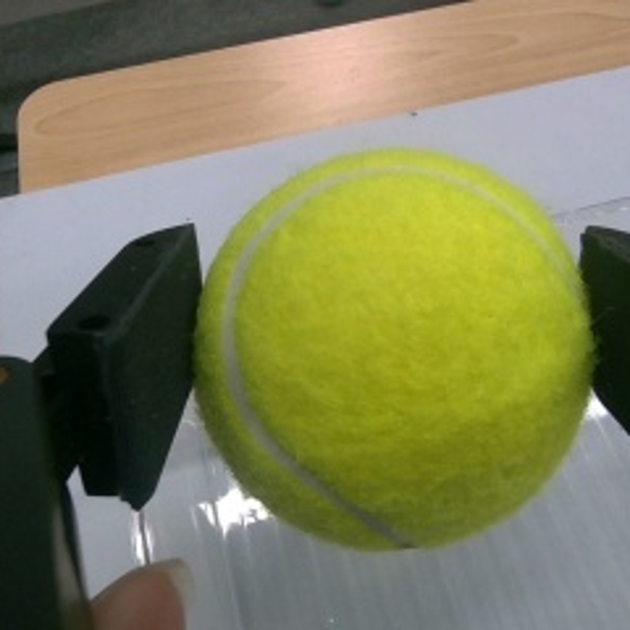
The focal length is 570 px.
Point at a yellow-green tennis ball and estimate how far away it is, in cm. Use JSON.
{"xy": [392, 360], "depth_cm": 8.4}
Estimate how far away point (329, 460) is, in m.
0.086
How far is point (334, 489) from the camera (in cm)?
8.8
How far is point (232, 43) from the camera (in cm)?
128.8
